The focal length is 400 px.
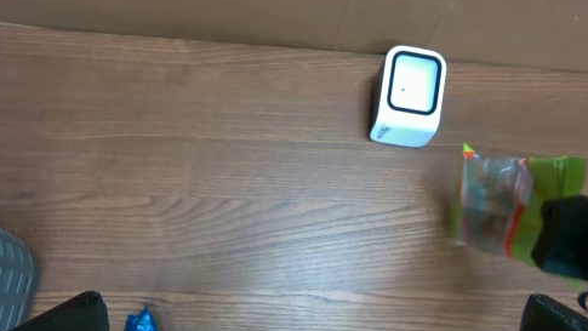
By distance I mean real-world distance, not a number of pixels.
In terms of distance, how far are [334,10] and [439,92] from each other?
0.630 ft

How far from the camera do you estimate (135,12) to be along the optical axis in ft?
1.930

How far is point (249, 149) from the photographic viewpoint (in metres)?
0.570

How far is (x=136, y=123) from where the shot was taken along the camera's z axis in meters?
0.567

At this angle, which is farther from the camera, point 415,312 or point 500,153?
point 500,153

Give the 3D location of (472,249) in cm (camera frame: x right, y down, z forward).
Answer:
(25.7, 12.1, 55.2)

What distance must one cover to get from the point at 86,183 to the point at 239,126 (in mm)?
217

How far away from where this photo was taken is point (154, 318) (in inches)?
19.03

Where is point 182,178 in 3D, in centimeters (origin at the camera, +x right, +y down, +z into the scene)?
(-15.2, 1.9, 54.6)

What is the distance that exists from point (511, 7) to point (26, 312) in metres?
0.736

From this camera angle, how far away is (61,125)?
0.555 meters

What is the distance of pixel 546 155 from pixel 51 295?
0.735 metres

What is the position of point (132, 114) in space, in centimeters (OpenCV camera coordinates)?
(-22.9, -7.2, 57.1)

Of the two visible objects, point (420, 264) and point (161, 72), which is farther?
point (161, 72)

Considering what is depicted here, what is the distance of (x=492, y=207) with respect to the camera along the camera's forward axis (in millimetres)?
445

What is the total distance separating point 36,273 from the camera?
0.479m

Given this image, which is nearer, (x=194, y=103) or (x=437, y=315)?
(x=437, y=315)

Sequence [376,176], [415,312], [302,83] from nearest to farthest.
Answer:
[415,312], [376,176], [302,83]

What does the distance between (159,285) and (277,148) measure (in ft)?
0.788

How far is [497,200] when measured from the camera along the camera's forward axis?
0.438m

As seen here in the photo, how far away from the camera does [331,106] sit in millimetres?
608

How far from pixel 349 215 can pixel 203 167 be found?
215 mm

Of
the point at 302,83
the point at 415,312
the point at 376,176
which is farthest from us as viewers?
the point at 302,83
